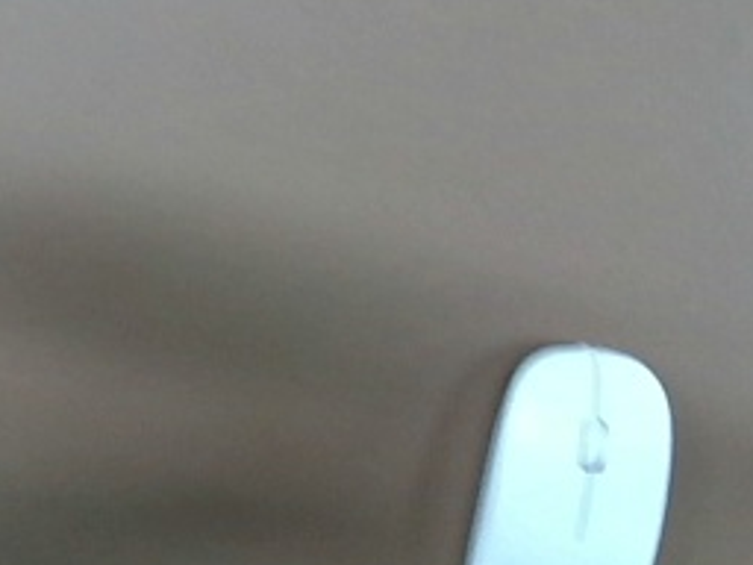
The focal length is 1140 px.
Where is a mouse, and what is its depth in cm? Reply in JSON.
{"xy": [580, 460], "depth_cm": 35.3}
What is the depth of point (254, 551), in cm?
36.5
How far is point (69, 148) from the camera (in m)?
0.33
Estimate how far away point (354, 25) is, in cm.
33.4
